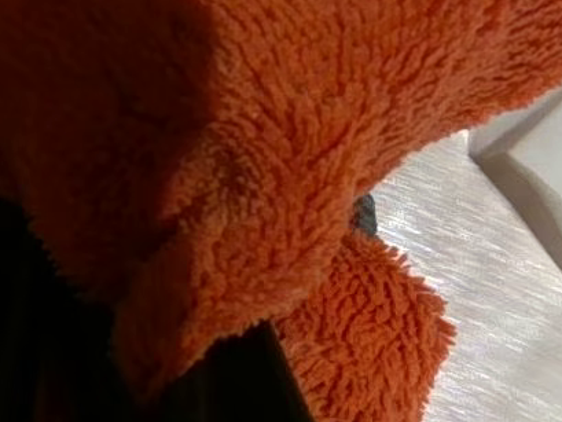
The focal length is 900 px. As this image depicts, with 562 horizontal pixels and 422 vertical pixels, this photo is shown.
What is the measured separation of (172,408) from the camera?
0.089 meters

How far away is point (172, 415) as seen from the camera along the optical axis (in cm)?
8.9

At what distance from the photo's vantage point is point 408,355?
12.3cm

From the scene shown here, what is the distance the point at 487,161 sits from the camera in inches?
5.53

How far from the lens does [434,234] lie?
139 mm

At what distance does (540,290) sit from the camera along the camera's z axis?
142mm

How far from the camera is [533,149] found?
0.464 feet

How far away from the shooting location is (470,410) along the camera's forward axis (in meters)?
0.140
